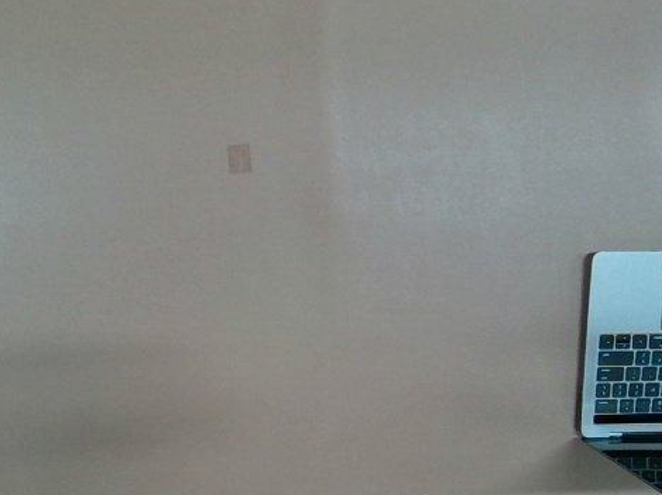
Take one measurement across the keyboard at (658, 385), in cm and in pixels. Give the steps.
Physical size ≈ 9.2 cm
Edges: (658, 333), (658, 414)
Apparent size = 414 − 333 = 81 px
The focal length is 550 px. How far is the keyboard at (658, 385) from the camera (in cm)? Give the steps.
Distance = focal length × physical size / apparent size = 550 × 9.2 / 81 = 62.5 cm
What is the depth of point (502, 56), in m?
0.560
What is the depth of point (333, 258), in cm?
58.2
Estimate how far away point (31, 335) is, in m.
0.582
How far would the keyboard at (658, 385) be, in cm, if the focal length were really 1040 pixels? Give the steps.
Distance = focal length × physical size / apparent size = 1040 × 9.2 / 81 = 118.1 cm
